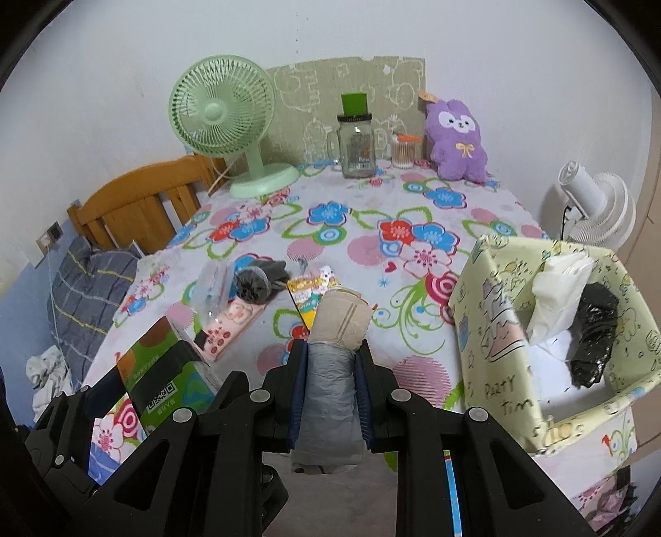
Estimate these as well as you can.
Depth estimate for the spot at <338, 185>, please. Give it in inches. Approximately 19.7 inches
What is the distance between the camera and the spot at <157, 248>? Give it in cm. Approximately 84.8 centimetres
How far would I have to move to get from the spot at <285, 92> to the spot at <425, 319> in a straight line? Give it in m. Approximately 0.610 metres
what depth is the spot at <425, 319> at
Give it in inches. Approximately 9.6 inches
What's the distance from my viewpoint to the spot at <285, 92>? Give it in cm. Approximately 50.0 centimetres
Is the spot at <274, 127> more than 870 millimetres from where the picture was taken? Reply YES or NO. NO
